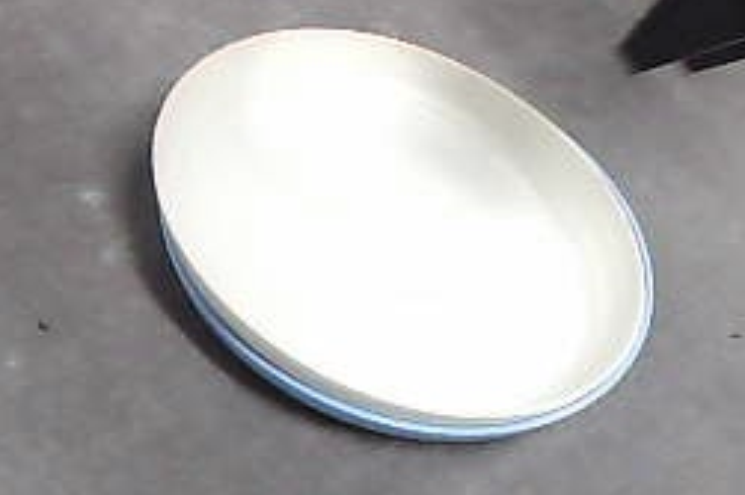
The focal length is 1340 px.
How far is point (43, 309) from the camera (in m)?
0.487
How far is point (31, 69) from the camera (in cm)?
56.2
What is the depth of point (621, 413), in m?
0.530
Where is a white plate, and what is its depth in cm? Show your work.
Location: (384, 220)
Endpoints: (160, 114), (638, 352)
Apparent size = √((638 − 160)² + (352 − 114)²) = 534 px
True size ≈ 20.2 cm
Distance = focal length × true size / apparent size = 1340 × 20.2 / 534 = 50.7 cm
